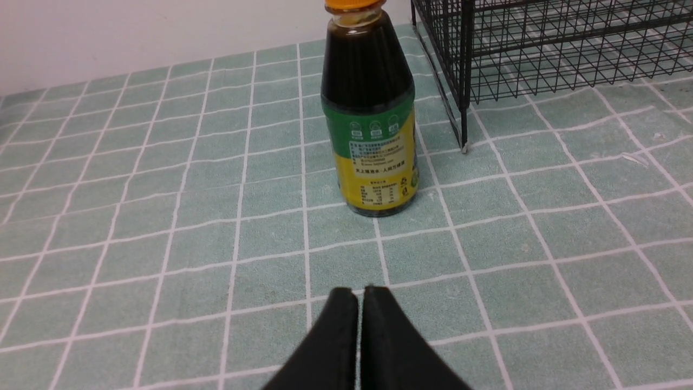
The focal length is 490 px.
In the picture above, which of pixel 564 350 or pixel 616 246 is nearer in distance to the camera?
pixel 564 350

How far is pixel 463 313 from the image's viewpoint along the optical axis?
261mm

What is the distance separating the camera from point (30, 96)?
0.529 metres

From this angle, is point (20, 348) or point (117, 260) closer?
point (20, 348)

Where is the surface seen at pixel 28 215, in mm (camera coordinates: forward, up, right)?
(374, -11, -244)

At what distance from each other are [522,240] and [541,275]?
0.088 ft

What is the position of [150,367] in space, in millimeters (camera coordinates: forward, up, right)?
(263, -89, -106)

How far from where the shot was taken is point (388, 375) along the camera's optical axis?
77 mm

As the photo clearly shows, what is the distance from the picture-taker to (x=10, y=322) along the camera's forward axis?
0.299 meters

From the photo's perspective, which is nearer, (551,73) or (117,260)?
(117,260)

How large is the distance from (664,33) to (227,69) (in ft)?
1.373

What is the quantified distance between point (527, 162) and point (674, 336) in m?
0.144

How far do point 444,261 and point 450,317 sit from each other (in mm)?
38

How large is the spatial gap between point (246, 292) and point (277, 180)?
0.102m

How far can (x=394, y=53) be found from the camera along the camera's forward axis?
26.1cm

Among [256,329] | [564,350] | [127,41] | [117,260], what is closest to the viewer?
[564,350]

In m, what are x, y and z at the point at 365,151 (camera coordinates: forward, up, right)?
(0.285, 0.029, 0.010)

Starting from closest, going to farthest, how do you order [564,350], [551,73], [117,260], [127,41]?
1. [564,350]
2. [117,260]
3. [551,73]
4. [127,41]

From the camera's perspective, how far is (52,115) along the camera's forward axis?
0.488m

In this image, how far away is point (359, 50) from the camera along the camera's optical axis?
0.822ft

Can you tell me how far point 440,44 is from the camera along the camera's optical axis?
393 mm

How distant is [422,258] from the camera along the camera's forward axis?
0.292 m

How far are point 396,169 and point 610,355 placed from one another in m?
0.147
